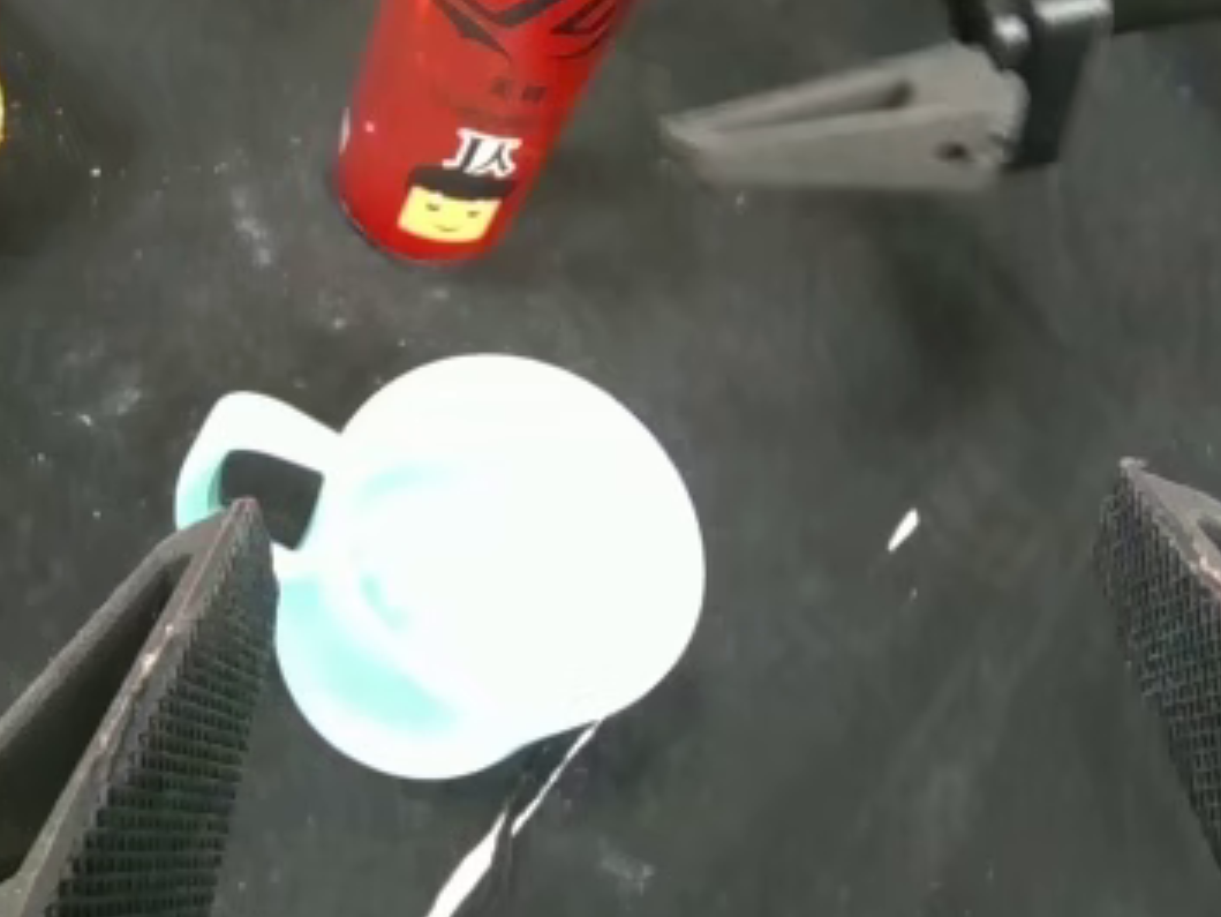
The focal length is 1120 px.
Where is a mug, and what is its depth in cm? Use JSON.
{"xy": [479, 565], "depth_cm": 21.7}
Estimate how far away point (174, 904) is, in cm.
9.1
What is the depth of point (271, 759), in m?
0.278
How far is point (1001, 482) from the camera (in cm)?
42.6
